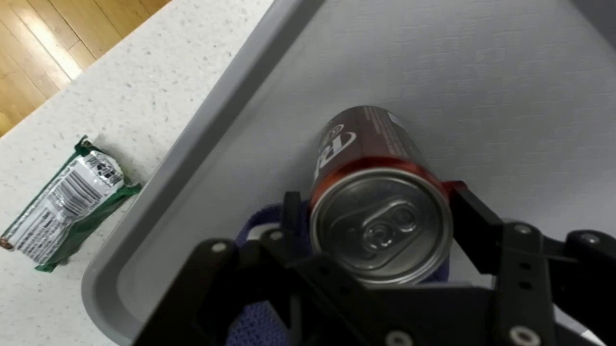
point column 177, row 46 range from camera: 217 millimeters
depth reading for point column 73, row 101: 236 millimeters
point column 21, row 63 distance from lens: 1115 millimeters
